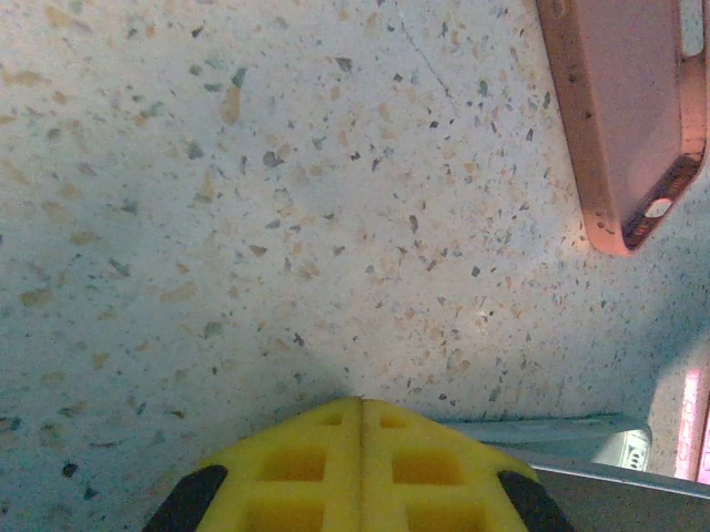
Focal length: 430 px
What is the Euclidean distance between the point at column 663, row 371 and the pink case at pixel column 627, row 111? Roughly is fine. Tell me briefly.
Answer:
Close to 131 millimetres.
Depth order question: does the point at column 335, row 155 come after the point at column 541, row 344 going away from the camera?
Answer:
no
Distance, the point at column 335, row 155 to the point at column 541, row 344? Roughly is fine. Tell me briefly.
Answer:
Best guess: 93 millimetres.
Please give distance of the point at column 407, row 289 from the point at column 511, row 128. Roughly is fine. Tell me briefly.
Answer:
About 52 millimetres.
Between the pink case at pixel column 627, row 111 and the point at column 117, row 327, which is at greater depth? Tell me briefly.
Answer:
The pink case at pixel column 627, row 111.
200 millimetres: is the point at column 511, row 128 farther than that from the camera?
Answer:
no
Find the distance between the point at column 663, row 371 and the camera. Roughly is fine. Tell me briefly.
Answer:
Maybe 201 millimetres.
From this vantage point, how far off is the point at column 407, row 289? Roughly is fine. Tell me briefly.
Answer:
About 99 millimetres.
